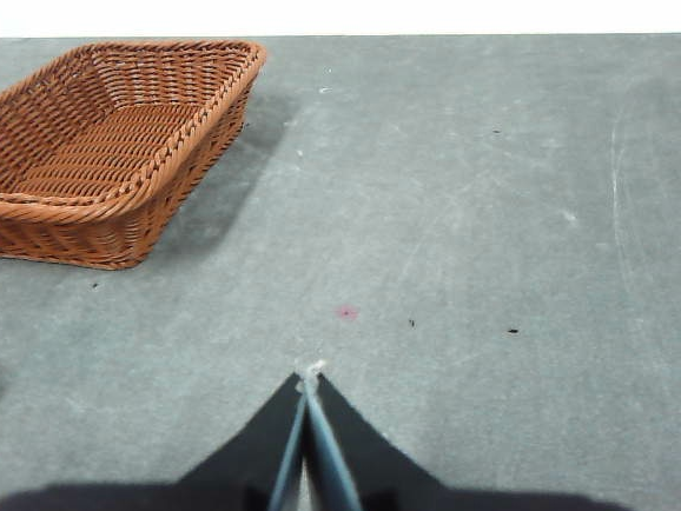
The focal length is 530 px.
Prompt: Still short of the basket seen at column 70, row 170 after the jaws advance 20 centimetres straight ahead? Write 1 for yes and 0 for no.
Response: 1

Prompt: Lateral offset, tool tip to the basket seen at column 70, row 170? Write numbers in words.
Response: left by nineteen centimetres

